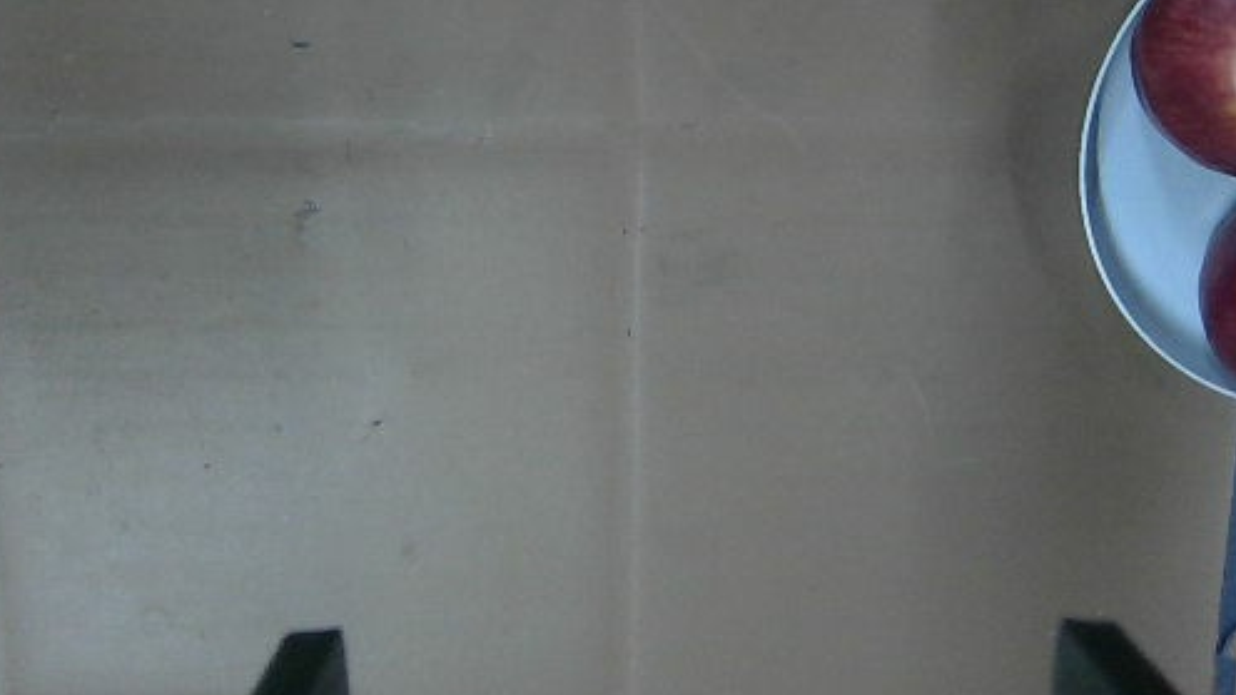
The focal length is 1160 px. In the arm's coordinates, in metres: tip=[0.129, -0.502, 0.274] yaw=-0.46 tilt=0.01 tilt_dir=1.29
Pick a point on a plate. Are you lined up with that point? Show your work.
Plate: pixel (1155, 205)
Going straight down, the gripper lands at: (644, 320)
Error right in the picture ~ 0.181 m
Error up in the picture ~ 0.038 m
Picture right, in the arm's axes = (cos(yaw), sin(yaw)) = (cos(-0.46), sin(-0.46)) = (0.896, -0.444)
Picture up, in the arm's axes = (-sin(yaw), cos(yaw)) = (0.444, 0.896)
Move = error right * picture right + error up * picture up = 0.181 * (0.896, -0.444) + 0.038 * (0.444, 0.896) = (0.179, -0.046) m
Goal = tip + move = (0.129, -0.502) + (0.179, -0.046) = (0.308, -0.548) m
Length of the move = sqrt(0.179**2 + (-0.046)**2) = 0.185 m
Lined up (within 0.02 m)? 0.185 >= 0.02, so no
